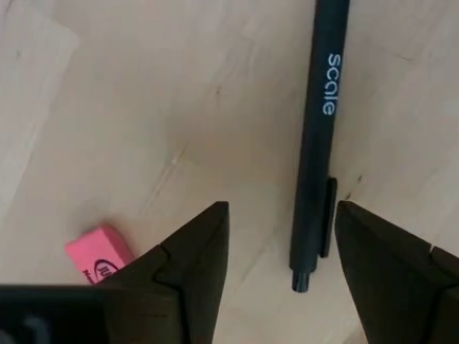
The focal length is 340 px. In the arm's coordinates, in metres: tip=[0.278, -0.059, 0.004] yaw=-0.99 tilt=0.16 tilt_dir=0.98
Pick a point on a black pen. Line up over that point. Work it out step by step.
Black pen: pixel (315, 194)
Where the gripper would land: (272, 197)
Error right in the image ≈ 0.015 m
Error up in the image ≈ 0.005 m
Image right, in the arm's axes = (cos(yaw), sin(yaw)) = (cos(-0.99), sin(-0.99)) = (0.549, -0.836)
Image up, in the arm's axes = (-sin(yaw), cos(yaw)) = (0.836, 0.549)
Move = error right · image right + error up · image up = 0.015 · (0.549, -0.836) + 0.005 · (0.836, 0.549) = (0.012, -0.010) m
New position = tip + move = (0.278, -0.059) + (0.012, -0.010) = (0.290, -0.069) m
Distance to move = √(0.012² + (-0.010)²) = 0.016 m
Lined up to begin with (within 0.02 m)? 0.016 < 0.02, so yes
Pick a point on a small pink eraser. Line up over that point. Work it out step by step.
Small pink eraser: pixel (98, 252)
Where the gripper would land: (272, 197)
Error right in the image ≈ -0.067 m
Error up in the image ≈ -0.022 m
Image right, in the arm's axes = (cos(yaw), sin(yaw)) = (cos(-0.99), sin(-0.99)) = (0.549, -0.836)
Image up, in the arm's axes = (-sin(yaw), cos(yaw)) = (0.836, 0.549)
Move = error right · image right + error up · image up = -0.067 · (0.549, -0.836) + (-0.022) · (0.836, 0.549) = (-0.055, 0.044) m
New position = tip + move = (0.278, -0.059) + (-0.055, 0.044) = (0.223, -0.015) m
Distance to move = √((-0.055)² + 0.044²) = 0.070 m
Lined up to begin with (within 0.02 m)? 0.070 ≥ 0.02, so no
